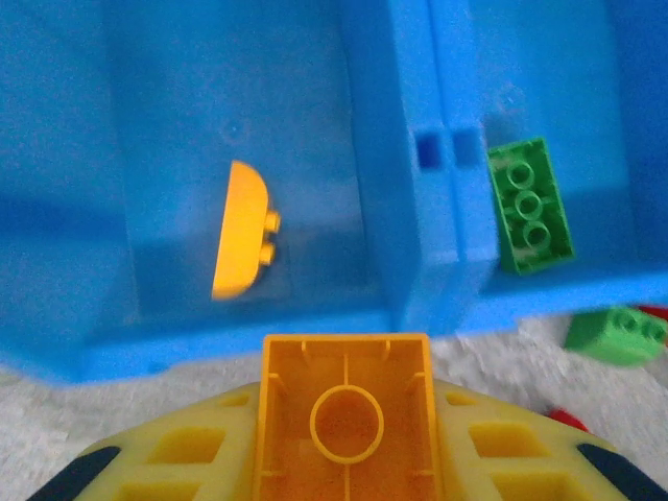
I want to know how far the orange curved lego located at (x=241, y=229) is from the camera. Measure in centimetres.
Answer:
18.8 cm
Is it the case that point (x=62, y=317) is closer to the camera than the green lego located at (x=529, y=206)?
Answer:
Yes
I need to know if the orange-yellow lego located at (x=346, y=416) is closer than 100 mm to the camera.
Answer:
Yes
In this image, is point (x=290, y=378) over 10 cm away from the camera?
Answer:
No
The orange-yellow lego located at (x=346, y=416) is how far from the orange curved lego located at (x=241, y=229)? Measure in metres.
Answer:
0.125 m
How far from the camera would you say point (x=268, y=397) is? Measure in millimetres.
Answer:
74 mm
